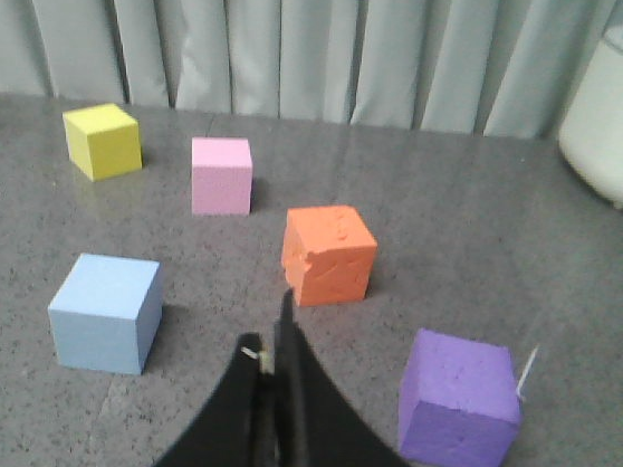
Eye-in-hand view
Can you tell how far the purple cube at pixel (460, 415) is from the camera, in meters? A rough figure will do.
It's about 0.32 meters away.

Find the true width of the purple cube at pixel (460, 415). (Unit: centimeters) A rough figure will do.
My estimate is 8 centimeters.

